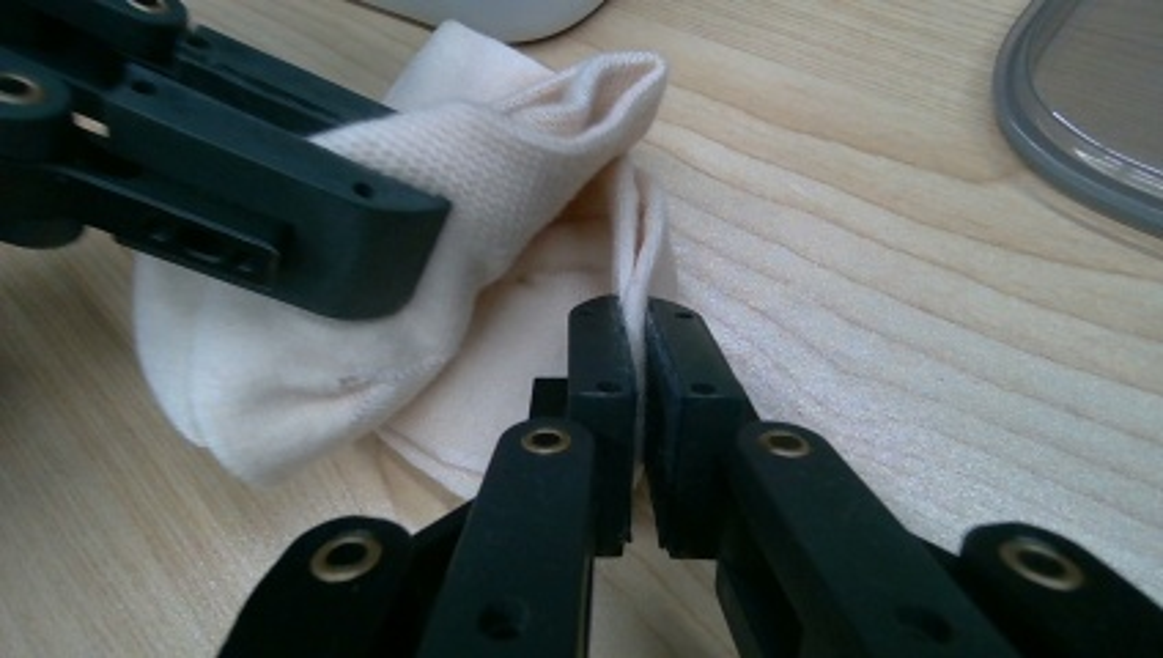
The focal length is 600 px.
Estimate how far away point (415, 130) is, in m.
0.081
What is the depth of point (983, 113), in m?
0.132
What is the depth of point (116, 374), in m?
0.140
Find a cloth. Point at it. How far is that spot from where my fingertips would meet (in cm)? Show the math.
Where the fingertips would meet: at (627, 363), depth ≈ 11.2 cm
Cloth: at (281, 379), depth ≈ 9.2 cm
Ahead = object depth - fingertip depth = 9.2 - 11.2 = -2.0 cm
Right of the fingertips ≈ -5.5 cm
Down from the fingertips ≈ 0.1 cm
Distance = sqrt(ahead^2 + right^2 + down^2) = sqrt((-2.0)^2 + (-5.5)^2 + 0.1^2) = 5.9 cm
